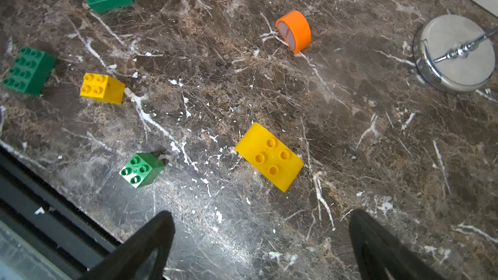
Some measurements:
| jaw tips to the yellow dome at 268,157 forward along the tool axis | 7 cm |
